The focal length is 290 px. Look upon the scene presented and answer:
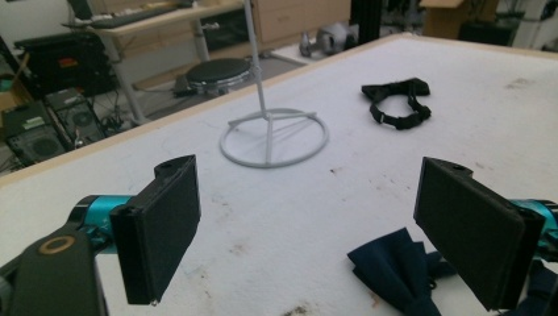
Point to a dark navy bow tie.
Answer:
(395, 273)

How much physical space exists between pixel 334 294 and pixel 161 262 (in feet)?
0.51

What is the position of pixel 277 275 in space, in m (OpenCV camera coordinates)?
(-0.002, 0.086, 0.209)

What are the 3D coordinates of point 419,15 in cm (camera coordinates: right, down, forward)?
(158.1, -161.6, 320.8)

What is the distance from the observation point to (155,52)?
5.707 ft

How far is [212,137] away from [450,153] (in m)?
0.28

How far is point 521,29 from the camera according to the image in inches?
64.74

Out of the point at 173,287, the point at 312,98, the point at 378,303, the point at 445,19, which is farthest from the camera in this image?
the point at 445,19

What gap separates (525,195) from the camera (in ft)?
0.81

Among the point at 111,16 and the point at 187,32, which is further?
the point at 187,32

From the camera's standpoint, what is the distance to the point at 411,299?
6.74 inches

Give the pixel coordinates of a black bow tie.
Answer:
(398, 102)

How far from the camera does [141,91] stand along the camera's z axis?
236.9cm

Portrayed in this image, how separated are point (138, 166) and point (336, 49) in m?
2.38

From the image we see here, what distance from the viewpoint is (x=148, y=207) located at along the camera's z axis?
0.07 m

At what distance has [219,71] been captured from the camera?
4.253 feet

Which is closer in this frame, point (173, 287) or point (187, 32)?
point (173, 287)

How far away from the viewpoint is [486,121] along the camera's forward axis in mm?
349

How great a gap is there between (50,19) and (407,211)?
9.898 ft
